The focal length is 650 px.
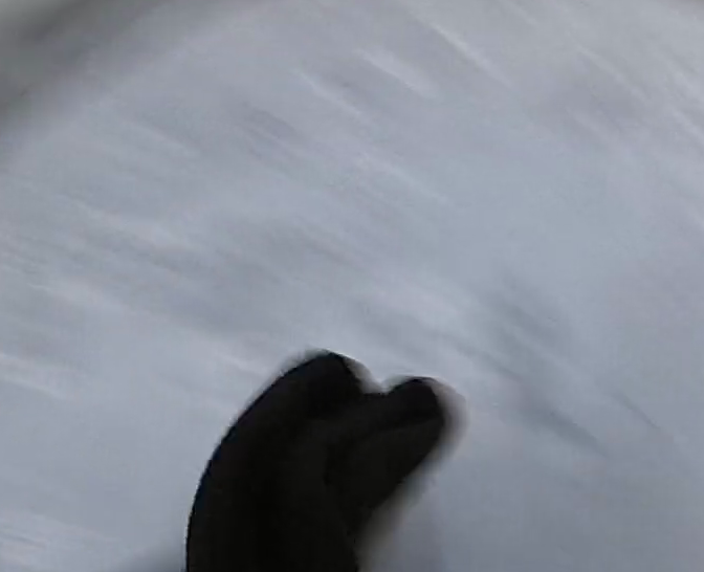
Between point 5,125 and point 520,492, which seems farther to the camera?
point 5,125

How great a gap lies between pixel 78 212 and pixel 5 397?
18.6 cm

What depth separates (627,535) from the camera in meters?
0.176

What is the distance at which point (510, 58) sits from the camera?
42.0 cm

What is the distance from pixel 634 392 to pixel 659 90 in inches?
8.77

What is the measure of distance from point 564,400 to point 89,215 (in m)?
0.372

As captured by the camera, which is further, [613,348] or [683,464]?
[613,348]

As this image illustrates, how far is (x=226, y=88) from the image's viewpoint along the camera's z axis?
54.2cm

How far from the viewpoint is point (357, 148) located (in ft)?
1.276

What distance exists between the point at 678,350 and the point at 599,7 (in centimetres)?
34.6

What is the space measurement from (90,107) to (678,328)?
0.629 meters

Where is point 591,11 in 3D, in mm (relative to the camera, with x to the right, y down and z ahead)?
(189, -220, 450)

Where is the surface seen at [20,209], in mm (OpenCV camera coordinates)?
(-292, -79, 526)

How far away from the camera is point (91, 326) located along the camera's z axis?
35.0cm

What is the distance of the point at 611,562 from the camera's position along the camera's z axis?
0.173 meters

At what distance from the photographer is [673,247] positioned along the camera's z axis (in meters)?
0.254

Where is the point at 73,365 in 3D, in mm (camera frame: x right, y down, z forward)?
(-151, 40, 329)

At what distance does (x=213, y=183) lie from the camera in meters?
0.419

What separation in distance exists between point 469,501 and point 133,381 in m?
0.178

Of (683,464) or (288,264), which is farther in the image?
(288,264)

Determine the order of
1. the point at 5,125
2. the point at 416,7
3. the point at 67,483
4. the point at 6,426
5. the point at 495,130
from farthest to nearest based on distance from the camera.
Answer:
the point at 5,125 → the point at 416,7 → the point at 495,130 → the point at 6,426 → the point at 67,483

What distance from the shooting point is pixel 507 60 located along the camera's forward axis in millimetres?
420

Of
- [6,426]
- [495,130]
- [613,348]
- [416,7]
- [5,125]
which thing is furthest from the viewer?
[5,125]
